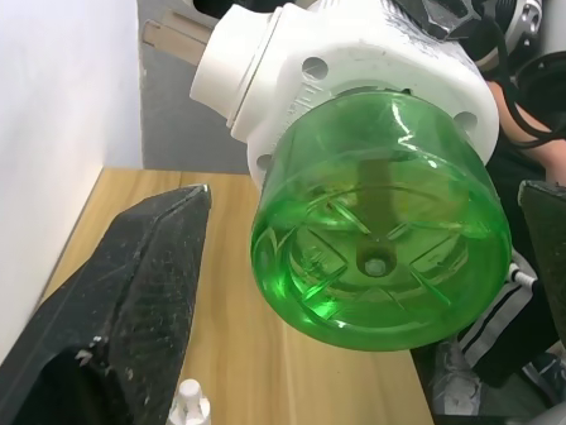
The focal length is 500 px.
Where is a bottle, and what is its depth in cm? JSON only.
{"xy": [377, 237], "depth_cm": 8.7}
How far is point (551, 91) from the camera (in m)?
0.328
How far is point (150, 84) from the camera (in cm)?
70.1
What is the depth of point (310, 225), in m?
0.084
